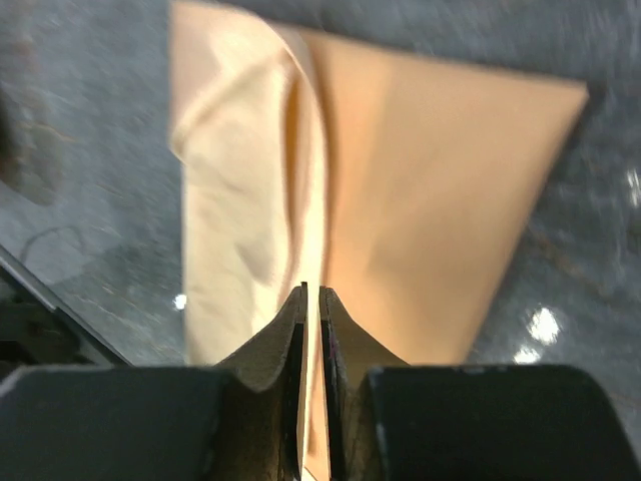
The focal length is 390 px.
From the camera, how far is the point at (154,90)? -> 22.1cm
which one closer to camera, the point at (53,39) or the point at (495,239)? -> The point at (495,239)
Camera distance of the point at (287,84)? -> 15.2cm
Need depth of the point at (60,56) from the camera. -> 26.3cm
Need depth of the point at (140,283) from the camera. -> 29.5cm
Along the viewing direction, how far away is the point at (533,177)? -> 12.6cm
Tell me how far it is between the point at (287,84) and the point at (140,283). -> 21.0cm
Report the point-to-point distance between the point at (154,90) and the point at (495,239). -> 19.6cm
